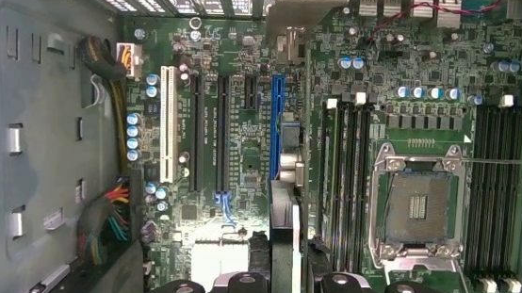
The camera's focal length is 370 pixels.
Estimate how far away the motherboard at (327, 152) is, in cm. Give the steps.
Actual span ≈ 28.0 cm
Edge pixels: (128, 142), (516, 163)
Span in the image = √((516 − 128)² + (163 − 142)²) = 389 px
Depth = focal length × actual span ÷ span in the image = 370 × 28.0 ÷ 389 = 26.6 cm
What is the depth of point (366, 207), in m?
0.296
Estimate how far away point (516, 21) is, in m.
0.289
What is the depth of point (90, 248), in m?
0.220
